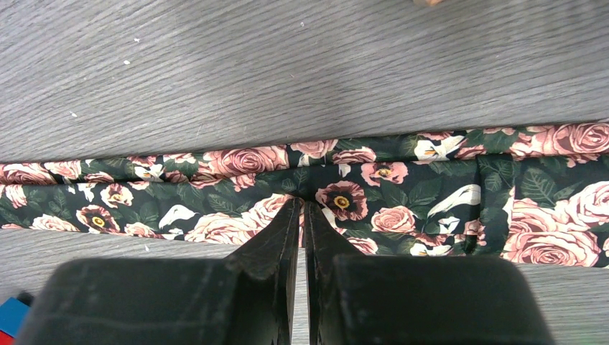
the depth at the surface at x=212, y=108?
~13.7 centimetres
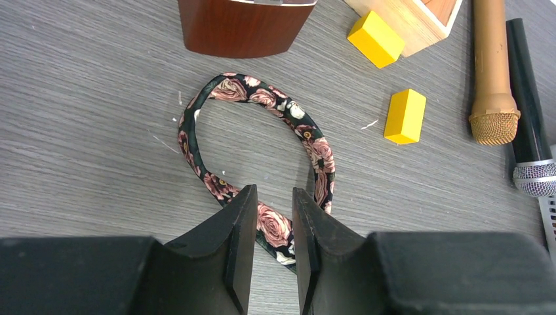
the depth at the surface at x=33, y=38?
~18.5 centimetres
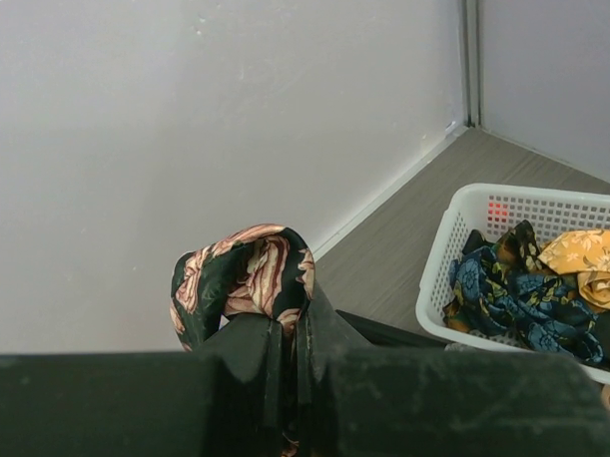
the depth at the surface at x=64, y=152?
~49.6 centimetres
